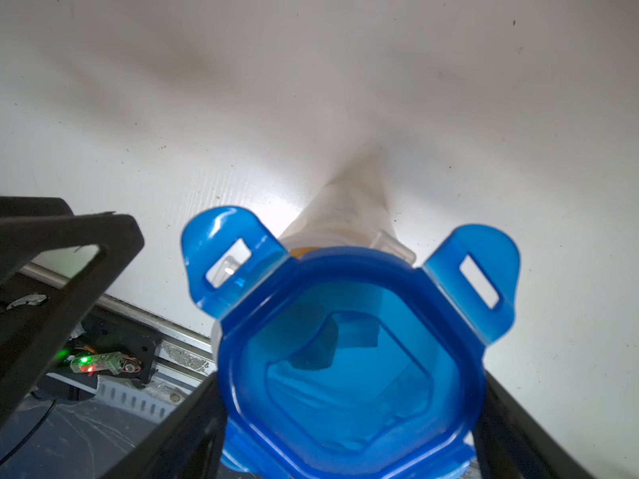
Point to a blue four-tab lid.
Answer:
(348, 353)

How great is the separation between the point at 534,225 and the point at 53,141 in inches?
15.52

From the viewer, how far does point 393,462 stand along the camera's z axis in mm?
85

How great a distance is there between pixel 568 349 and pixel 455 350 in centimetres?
26.2

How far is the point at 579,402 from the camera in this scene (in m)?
0.252

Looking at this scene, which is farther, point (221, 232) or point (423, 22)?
point (423, 22)

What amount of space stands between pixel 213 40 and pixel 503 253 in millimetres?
223

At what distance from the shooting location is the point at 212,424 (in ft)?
0.287

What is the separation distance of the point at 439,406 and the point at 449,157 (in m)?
0.172

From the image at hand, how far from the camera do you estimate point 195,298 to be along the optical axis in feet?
0.292

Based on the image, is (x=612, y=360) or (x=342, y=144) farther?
(x=612, y=360)

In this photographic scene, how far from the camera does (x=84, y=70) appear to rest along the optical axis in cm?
21.4

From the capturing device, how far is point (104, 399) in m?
0.307

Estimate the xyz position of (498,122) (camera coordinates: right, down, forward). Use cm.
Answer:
(13.4, -8.2, 18.7)

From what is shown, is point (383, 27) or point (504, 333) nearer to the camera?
point (504, 333)

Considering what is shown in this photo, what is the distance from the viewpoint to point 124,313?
277 millimetres

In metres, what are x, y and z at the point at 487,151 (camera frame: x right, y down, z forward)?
(0.130, -0.064, 0.194)

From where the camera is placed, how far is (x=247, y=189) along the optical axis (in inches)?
8.88
